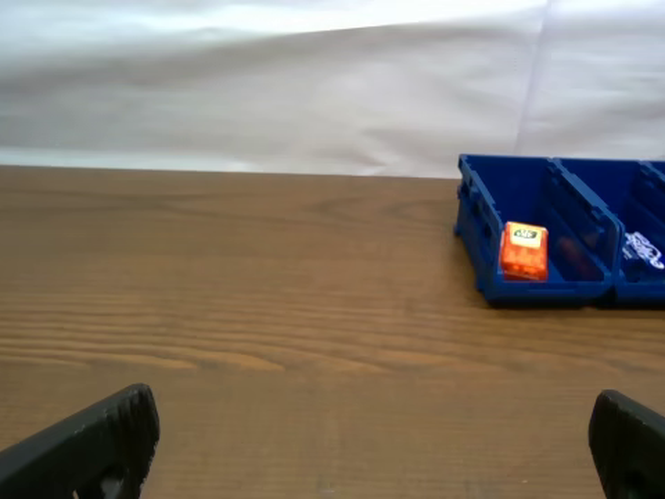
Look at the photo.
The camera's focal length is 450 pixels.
Question: Is the orange candy at pixel column 522, row 240 left or right of the robot hand? Tell me briefly.
Answer: Right, as far as I can tell.

Question: Distance from the jaw tips to the orange candy at pixel column 522, row 240 along the approach axis? Tell me briefly.
Answer: About 0.295m along the axis.

